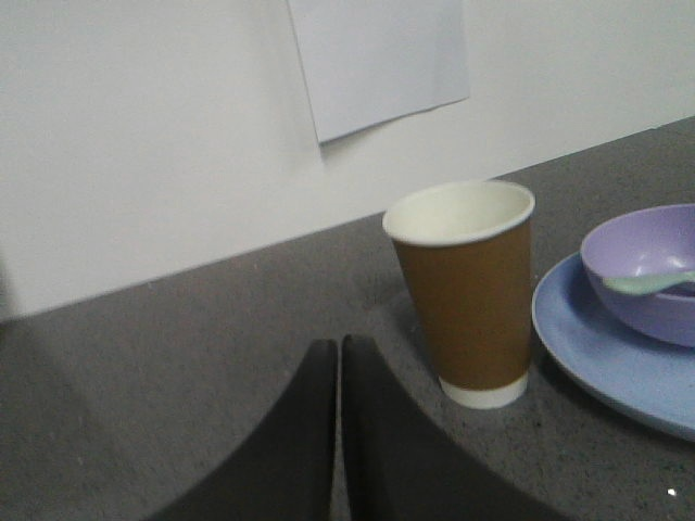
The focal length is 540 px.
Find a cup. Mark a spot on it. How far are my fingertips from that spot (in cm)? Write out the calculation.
Where the fingertips would meet: at (339, 373), depth ≈ 12.0 cm
Cup: at (469, 293), depth ≈ 29.8 cm
Ahead = object depth − fingertip depth = 29.8 − 12.0 = 17.8 cm
Right of the fingertips ≈ 7.2 cm
Down from the fingertips ≈ 0.0 cm
Total distance = √(ahead² + right² + down²) = √(17.8² + 7.2² + 0.0²) = 19.2 cm
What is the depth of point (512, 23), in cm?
62.7
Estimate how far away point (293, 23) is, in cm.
55.3
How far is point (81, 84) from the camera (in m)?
0.561
